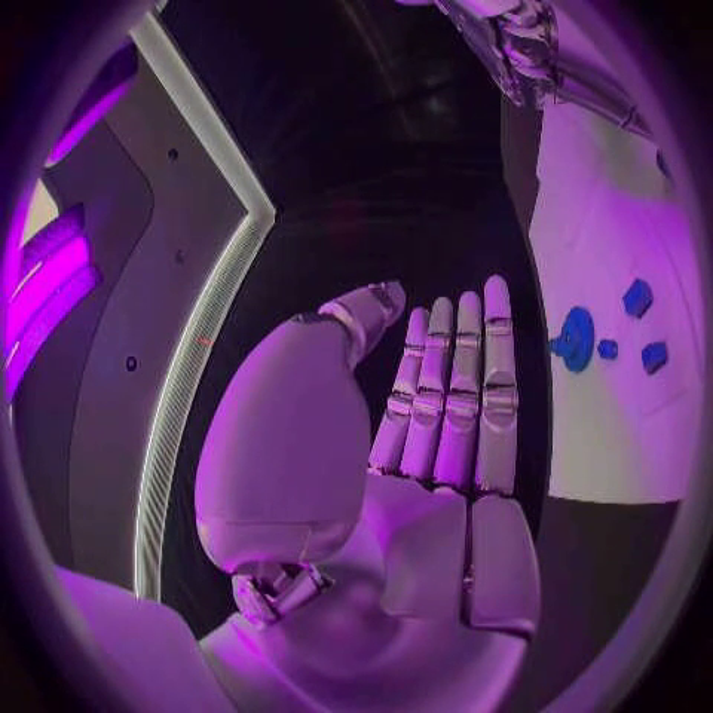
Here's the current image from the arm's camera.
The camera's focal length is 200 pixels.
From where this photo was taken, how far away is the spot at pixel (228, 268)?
4.0 ft
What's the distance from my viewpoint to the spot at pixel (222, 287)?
3.9 ft
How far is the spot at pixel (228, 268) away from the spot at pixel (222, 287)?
0.4 ft
